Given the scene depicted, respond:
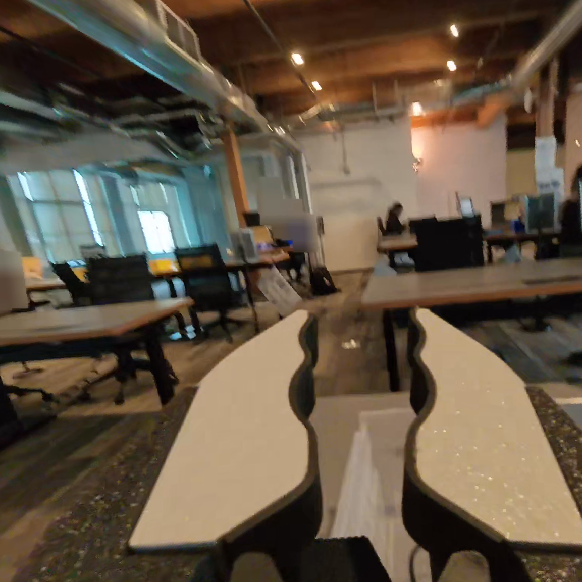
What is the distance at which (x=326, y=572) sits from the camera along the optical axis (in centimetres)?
13.3

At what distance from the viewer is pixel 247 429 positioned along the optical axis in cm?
8.1

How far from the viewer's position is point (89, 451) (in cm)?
236.4

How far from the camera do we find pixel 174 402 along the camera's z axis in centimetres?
9.1

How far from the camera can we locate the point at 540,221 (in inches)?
120.29

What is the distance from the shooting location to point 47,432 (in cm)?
274.9

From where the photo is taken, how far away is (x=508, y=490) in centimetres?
5.9

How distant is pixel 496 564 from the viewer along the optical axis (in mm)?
52
